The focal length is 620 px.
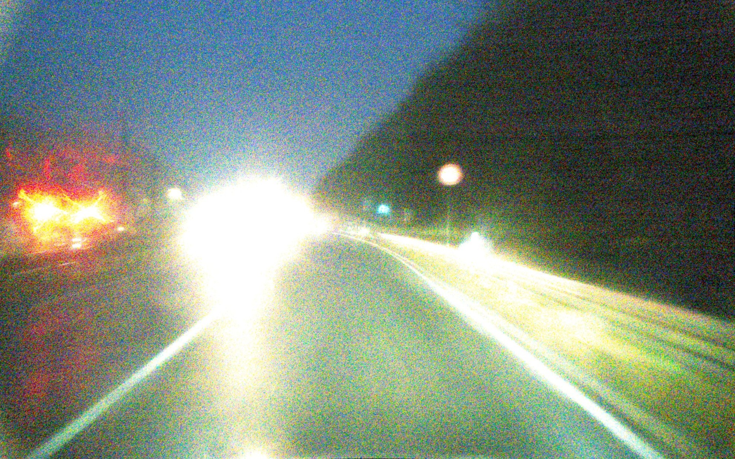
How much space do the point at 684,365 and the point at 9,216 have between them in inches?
2065

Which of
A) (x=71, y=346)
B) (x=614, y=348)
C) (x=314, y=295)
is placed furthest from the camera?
(x=314, y=295)

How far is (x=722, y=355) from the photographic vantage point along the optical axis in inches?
186

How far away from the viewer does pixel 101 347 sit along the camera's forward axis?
7.45 meters

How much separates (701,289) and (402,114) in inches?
462

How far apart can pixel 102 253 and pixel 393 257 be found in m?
8.50

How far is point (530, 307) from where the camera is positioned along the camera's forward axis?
9.54 metres

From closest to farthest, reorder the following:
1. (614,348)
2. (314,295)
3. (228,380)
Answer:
1. (228,380)
2. (614,348)
3. (314,295)

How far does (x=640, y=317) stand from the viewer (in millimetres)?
6018

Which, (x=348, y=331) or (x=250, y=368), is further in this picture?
(x=348, y=331)

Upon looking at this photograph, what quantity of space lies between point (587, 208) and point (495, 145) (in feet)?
15.0

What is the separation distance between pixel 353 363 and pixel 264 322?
319 cm

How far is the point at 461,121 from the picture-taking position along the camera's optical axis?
746 inches

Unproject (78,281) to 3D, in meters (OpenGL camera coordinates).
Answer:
(-8.18, -1.48, -17.11)

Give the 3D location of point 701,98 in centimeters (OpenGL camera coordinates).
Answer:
(648, 240, -1220)

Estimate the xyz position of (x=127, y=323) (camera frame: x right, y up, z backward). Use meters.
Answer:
(-3.69, -1.40, -9.29)

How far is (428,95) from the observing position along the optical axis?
18914mm

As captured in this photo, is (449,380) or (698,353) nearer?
(698,353)

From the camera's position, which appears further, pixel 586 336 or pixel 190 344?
pixel 190 344

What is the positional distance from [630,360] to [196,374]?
428 cm

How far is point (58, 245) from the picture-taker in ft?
55.6

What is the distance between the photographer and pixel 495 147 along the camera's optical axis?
18.8 meters

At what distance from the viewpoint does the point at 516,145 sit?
61.9 ft
